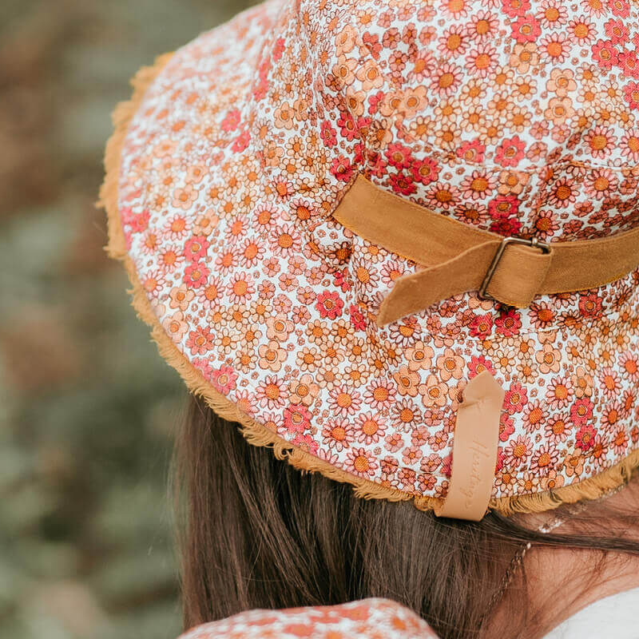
[request] What distance separates the hanging leather tag from the camera (meters)? No need to be exact. Digits only.
[reply] 0.52
[request] How long does the metal slider buckle located at (500, 255) measure from end to end (meters)? No need to be exact. Digits only.
[reply] 0.03
[request] Guess how far the hat brim is from the lens. Measure in meters. No need to be exact. Digits only.
[reply] 0.55
[request] Guess the length of the hanging leather tag. Measure in meters. No need to be exact. Digits only.
[reply] 0.06
